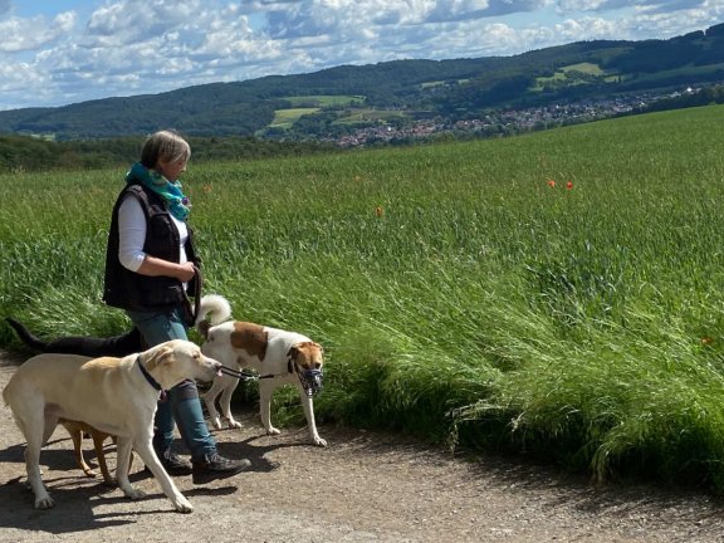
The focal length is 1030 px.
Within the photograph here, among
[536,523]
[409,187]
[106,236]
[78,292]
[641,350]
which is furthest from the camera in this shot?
[409,187]

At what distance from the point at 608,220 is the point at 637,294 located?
4.75 meters

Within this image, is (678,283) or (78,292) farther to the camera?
(78,292)

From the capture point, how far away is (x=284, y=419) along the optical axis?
7.75 meters

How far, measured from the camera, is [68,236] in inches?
560

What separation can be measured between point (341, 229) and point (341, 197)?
5.12m

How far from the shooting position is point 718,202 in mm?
14321

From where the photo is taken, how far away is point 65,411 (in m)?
6.22

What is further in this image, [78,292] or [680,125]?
[680,125]

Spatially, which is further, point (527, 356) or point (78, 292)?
point (78, 292)

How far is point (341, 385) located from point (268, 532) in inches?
96.7

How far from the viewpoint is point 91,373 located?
6076 mm

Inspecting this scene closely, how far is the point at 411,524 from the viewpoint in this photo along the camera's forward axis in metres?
5.47

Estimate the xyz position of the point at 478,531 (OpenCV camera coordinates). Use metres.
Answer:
(0.61, 1.35, 5.36)

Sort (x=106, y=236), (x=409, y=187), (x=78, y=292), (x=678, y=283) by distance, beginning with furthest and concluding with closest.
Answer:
1. (x=409, y=187)
2. (x=106, y=236)
3. (x=78, y=292)
4. (x=678, y=283)

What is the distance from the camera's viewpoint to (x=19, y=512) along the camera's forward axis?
596 centimetres

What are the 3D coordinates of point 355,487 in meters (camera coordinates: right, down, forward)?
(-0.04, 1.29, 6.18)

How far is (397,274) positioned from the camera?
9.68 meters

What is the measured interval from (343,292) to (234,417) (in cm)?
177

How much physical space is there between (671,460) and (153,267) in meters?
3.22

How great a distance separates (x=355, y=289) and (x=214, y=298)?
2.41 meters

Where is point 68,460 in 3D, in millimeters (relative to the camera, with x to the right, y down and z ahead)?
(-2039, 1314, 7179)

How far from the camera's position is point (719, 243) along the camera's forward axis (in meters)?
10.2
